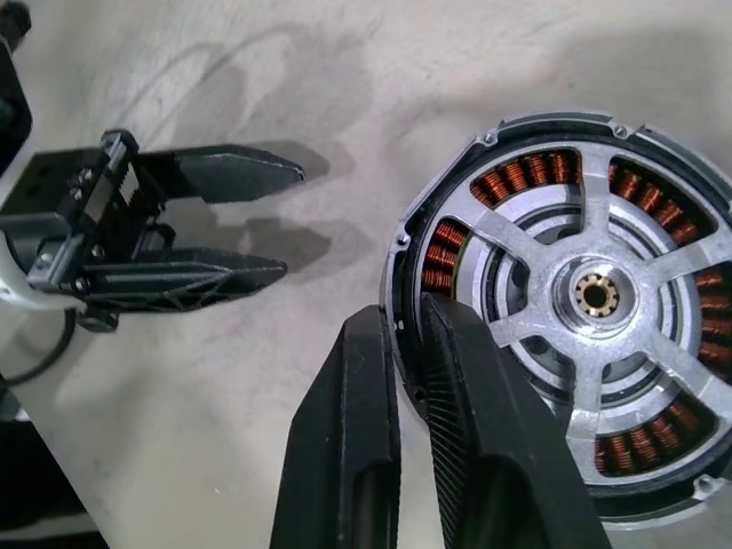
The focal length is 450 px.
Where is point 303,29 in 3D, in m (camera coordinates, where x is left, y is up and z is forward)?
(0.031, 0.136, 0.249)

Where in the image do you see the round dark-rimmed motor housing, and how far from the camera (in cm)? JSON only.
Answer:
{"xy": [571, 310], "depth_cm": 9.6}

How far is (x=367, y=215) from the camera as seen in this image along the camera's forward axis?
198 millimetres

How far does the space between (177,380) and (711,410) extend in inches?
8.42

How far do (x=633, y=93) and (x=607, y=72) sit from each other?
0.042 ft

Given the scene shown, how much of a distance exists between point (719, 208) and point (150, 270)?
0.562 ft

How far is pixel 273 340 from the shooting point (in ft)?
0.67

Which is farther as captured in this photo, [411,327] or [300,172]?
[300,172]

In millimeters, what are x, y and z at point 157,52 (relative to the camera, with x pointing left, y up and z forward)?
(146, 160, 322)

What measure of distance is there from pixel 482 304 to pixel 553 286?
1.7 centimetres

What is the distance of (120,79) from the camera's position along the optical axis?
1.106 ft

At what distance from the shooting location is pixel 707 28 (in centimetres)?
15.0

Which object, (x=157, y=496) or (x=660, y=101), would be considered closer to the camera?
(x=660, y=101)

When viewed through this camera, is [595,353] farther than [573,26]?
No

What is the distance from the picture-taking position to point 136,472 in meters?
0.23

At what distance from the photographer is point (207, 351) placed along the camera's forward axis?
0.22 m

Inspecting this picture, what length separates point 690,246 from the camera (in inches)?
3.93

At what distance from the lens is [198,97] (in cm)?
28.4
